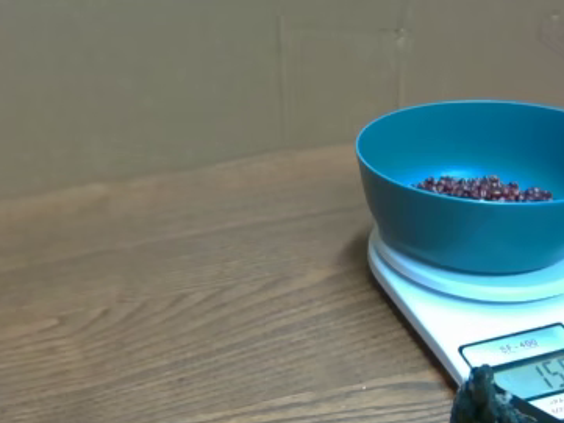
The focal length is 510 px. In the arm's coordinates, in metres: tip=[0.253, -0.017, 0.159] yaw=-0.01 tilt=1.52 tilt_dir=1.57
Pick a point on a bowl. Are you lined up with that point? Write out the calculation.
Bowl: pixel (544, 145)
Spot straight below the gripper: below the picture
Gap right in the picture: about 0.234 m
Gap up in the picture: about 0.289 m
Picture right, in the arm's axes = (cos(yaw), sin(yaw)) = (cos(-0.01), sin(-0.01)) = (1.000, -0.010)
Picture up, in the arm's axes = (-sin(yaw), cos(yaw)) = (0.010, 1.000)
Move = gap right * picture right + gap up * picture up = 0.234 * (1.000, -0.010) + 0.289 * (0.010, 1.000) = (0.237, 0.287) m
Target = tip + move = (0.253, -0.017) + (0.237, 0.287) = (0.490, 0.270) m
Distance to move = sqrt(0.237^2 + 0.287^2) = 0.372 m
Lined up (within 0.02 m)? 0.372 >= 0.02, so no
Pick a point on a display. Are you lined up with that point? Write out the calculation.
Display: pixel (556, 372)
Spot straight below the gripper: below the picture
Gap right in the picture: about 0.170 m
Gap up in the picture: about 0.134 m
Picture right, in the arm's axes = (cos(yaw), sin(yaw)) = (cos(-0.01), sin(-0.01)) = (1.000, -0.010)
Picture up, in the arm's axes = (-sin(yaw), cos(yaw)) = (0.010, 1.000)
Move = gap right * picture right + gap up * picture up = 0.170 * (1.000, -0.010) + 0.134 * (0.010, 1.000) = (0.171, 0.132) m
Target = tip + move = (0.253, -0.017) + (0.171, 0.132) = (0.424, 0.115) m
Distance to move = sqrt(0.171^2 + 0.132^2) = 0.216 m
Lined up (within 0.02 m)? 0.216 >= 0.02, so no
